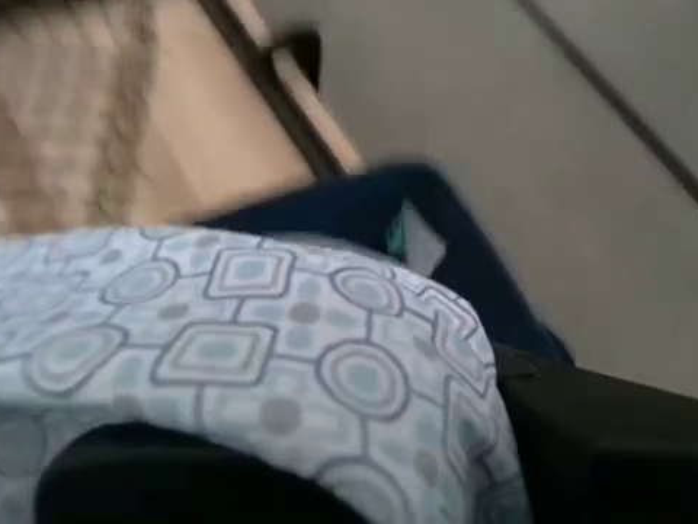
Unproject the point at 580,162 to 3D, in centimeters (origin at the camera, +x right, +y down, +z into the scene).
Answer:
(77.9, -33.4, 152.3)

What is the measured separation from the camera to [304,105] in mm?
415

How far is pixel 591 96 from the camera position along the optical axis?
64.29 inches

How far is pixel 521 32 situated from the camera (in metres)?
1.712

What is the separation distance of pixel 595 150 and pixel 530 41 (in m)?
0.495

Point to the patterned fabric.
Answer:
(234, 350)

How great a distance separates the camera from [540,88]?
1.623m

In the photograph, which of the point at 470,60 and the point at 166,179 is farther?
the point at 470,60

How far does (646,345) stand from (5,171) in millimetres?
1494

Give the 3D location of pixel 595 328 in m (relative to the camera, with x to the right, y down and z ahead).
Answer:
(0.715, 0.192, 1.311)

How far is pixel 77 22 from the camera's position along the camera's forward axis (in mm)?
442

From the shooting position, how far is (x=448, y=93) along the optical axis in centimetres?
157.1

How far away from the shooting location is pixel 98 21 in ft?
1.461

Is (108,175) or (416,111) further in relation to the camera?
(416,111)

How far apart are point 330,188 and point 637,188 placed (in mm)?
1592

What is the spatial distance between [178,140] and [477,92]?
1.400m

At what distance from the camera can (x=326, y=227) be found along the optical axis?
29.3 cm

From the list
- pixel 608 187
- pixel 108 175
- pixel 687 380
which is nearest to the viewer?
pixel 108 175
